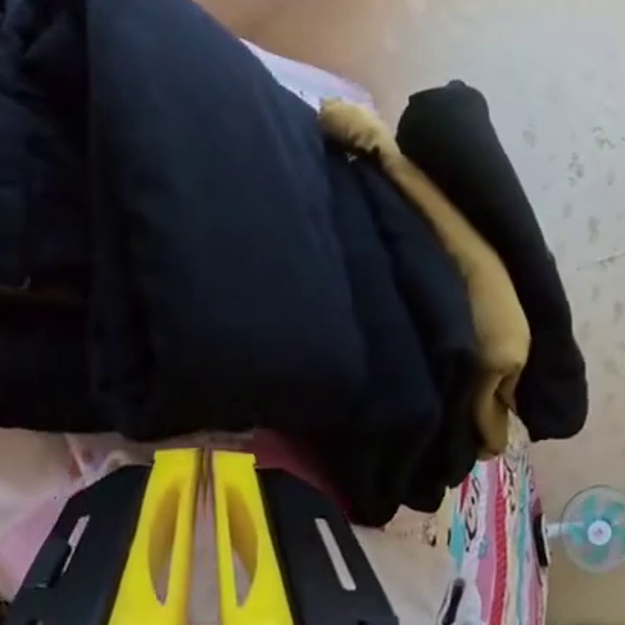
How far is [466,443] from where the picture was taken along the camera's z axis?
41.2 cm

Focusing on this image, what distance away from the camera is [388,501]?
427mm

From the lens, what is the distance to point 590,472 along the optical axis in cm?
191.9

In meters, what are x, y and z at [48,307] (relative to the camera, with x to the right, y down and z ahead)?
(-0.158, -0.012, 0.236)

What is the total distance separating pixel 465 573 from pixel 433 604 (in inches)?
12.07

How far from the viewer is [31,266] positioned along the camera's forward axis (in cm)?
21.9

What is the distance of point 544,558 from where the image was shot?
1.732 m

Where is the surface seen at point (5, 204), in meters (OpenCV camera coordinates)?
(-0.172, -0.078, 0.217)

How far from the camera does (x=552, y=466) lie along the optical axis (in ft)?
6.564

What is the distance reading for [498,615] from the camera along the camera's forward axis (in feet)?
3.259

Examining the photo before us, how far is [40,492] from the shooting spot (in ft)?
0.780

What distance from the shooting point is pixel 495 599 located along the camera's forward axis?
0.999 meters

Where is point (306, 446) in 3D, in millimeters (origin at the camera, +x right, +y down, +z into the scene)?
(-4, 133, 423)
